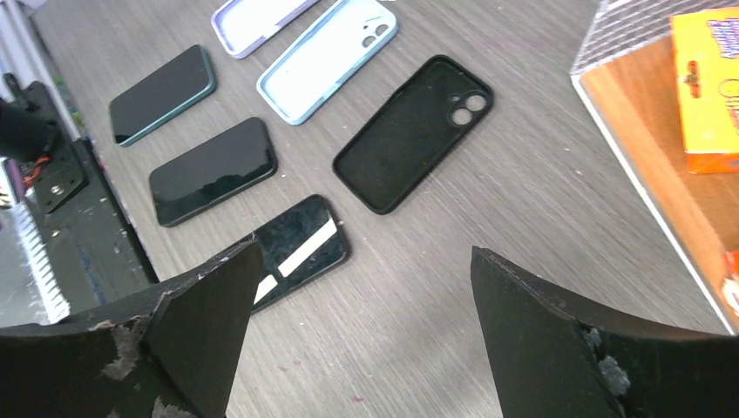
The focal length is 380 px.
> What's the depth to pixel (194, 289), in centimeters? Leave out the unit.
10
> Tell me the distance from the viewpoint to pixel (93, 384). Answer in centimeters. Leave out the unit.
6
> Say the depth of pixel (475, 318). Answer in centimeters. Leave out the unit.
30
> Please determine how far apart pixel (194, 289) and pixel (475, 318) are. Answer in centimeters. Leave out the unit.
25
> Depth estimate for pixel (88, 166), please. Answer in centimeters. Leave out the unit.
45
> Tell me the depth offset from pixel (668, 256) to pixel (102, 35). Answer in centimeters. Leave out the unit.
23
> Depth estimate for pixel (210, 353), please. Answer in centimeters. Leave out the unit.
11
